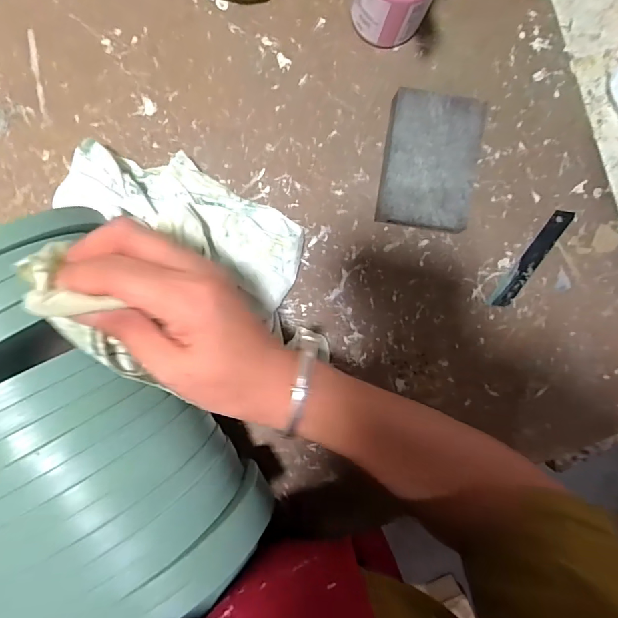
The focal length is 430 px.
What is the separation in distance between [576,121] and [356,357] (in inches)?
10.82

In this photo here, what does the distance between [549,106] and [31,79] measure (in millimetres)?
422

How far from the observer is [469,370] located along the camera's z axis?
36.9 cm

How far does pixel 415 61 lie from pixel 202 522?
37.2cm

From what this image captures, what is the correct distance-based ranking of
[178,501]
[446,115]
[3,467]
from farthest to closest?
1. [446,115]
2. [178,501]
3. [3,467]

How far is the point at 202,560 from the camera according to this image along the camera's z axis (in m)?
0.231

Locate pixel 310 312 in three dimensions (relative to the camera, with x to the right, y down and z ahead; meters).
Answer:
(0.001, 0.003, 0.359)

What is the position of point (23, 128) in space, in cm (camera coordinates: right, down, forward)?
(-22.5, -14.2, 33.9)

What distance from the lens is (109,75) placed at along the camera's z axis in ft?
1.122

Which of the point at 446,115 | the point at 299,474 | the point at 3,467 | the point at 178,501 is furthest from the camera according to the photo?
the point at 299,474

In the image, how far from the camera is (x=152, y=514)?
22.9 centimetres

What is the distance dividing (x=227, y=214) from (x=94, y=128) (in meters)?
0.133

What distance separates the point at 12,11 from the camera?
33.3 centimetres

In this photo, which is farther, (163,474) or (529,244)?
(529,244)

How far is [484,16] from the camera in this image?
14.00 inches

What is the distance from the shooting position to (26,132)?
339mm

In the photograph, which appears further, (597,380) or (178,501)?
(597,380)

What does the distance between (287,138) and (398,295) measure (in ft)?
0.519

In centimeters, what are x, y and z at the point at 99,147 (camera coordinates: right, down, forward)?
(-15.0, -11.6, 30.9)

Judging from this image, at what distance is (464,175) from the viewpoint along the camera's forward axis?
33.5 cm

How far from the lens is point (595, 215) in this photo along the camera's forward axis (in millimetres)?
369

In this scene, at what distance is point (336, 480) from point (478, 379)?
0.492 feet
